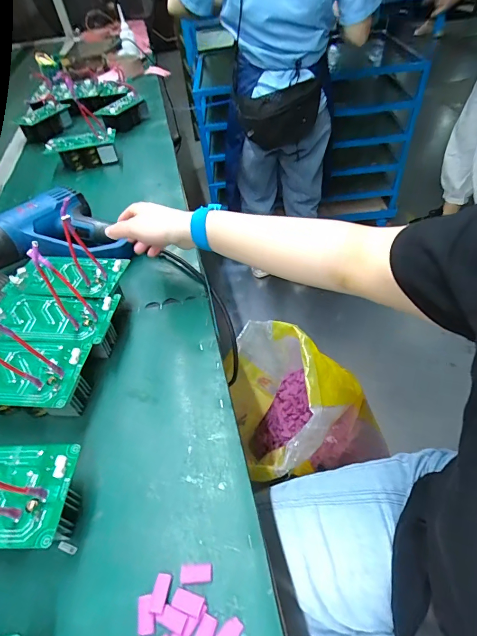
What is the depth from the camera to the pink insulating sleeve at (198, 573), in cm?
28.8
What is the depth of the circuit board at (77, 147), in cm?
80.0
